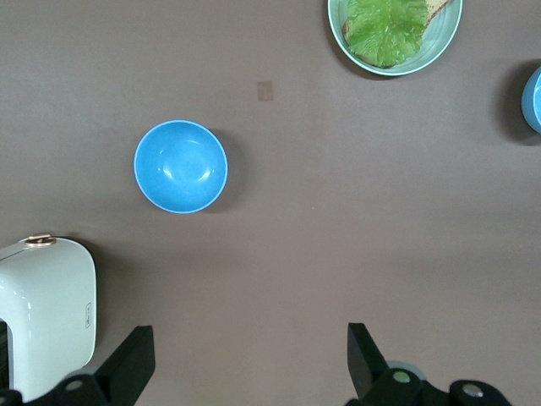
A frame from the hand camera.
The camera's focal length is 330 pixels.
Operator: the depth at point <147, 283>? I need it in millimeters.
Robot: Estimated at 559 mm.
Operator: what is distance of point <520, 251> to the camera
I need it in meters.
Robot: 0.565 m, roughly.
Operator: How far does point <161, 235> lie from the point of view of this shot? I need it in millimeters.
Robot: Point <161, 235> sits about 546 mm away.
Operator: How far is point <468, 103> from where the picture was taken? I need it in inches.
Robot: Looks like 20.6 in.
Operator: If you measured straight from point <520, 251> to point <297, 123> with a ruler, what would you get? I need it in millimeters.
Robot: They're about 445 mm apart.
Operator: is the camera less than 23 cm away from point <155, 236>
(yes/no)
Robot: no
